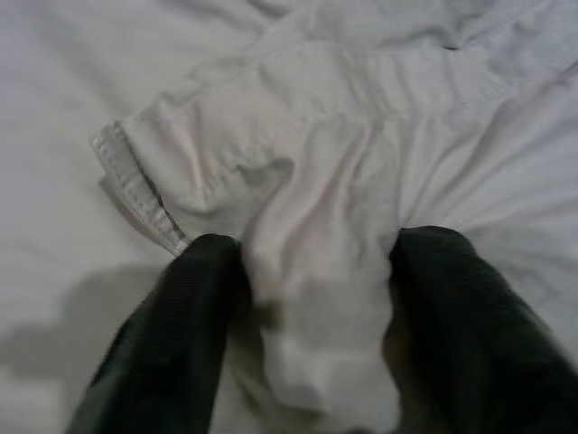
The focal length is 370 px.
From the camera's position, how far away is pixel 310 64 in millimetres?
110

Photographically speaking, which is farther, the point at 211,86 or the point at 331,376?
the point at 211,86

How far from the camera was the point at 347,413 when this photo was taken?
2.76 inches

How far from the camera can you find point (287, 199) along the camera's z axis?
0.090 meters

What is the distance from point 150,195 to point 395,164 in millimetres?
69

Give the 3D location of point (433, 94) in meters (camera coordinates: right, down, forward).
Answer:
(0.045, -0.039, 0.117)

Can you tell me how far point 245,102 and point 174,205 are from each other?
3.6 centimetres

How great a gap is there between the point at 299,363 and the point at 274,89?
3.00 inches

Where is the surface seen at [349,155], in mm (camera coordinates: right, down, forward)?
(15, -16, 97)

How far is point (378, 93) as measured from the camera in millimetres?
114

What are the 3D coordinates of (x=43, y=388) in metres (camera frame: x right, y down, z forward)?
(-0.062, 0.042, 0.090)

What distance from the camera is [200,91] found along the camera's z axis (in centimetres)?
10.9

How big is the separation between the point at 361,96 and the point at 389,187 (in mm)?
32

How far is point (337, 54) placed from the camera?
11.3cm

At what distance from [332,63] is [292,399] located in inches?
3.60

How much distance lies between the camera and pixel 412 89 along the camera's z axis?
0.117 m

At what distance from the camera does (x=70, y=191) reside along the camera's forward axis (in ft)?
0.339

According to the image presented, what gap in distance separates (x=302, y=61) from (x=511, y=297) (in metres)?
0.084

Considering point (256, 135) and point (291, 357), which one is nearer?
point (291, 357)

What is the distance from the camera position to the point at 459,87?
12.0cm

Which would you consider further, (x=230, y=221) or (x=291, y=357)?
(x=230, y=221)
